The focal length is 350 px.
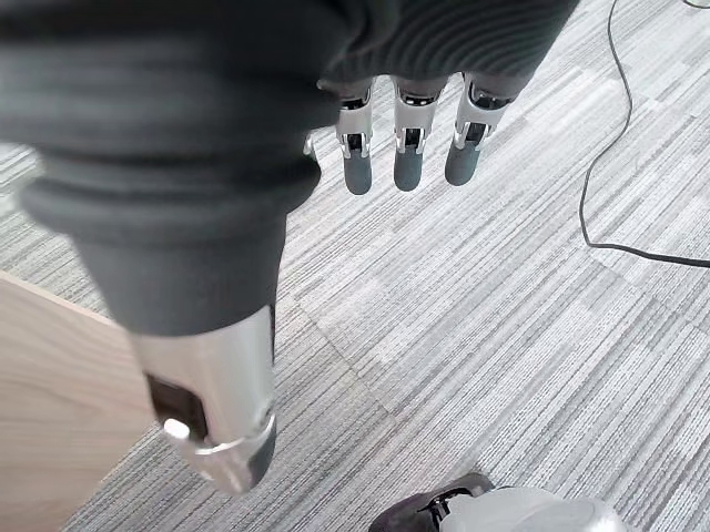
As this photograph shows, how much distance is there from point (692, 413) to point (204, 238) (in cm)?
71.0

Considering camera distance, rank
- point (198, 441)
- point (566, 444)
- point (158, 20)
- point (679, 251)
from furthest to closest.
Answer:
point (679, 251) > point (566, 444) > point (198, 441) > point (158, 20)

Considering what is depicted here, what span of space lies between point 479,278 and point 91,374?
1.937 ft

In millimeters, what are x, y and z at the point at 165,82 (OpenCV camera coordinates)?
(-19, -22, 38)

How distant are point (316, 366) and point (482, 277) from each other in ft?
1.06

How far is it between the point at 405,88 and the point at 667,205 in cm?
80.7

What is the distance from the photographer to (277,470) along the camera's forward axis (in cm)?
52.5

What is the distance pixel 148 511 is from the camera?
52.5 centimetres

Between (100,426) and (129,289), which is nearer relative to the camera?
(129,289)

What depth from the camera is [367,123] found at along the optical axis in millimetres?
141

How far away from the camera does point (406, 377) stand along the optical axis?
0.55 metres

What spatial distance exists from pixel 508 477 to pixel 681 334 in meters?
0.36

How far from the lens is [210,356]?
5.6cm

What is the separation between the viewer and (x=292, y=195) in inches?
2.07

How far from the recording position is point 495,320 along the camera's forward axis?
0.57 m

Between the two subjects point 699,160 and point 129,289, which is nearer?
point 129,289

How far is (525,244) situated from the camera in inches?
24.97

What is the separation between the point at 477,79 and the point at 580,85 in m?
0.98

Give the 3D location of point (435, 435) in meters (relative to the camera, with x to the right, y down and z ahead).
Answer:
(0.140, 0.219, 0.513)

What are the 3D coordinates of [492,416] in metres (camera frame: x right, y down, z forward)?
(0.223, 0.191, 0.513)

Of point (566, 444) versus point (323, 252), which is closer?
point (566, 444)

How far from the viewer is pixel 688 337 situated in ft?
1.77

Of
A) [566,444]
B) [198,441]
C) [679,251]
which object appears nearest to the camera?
[198,441]
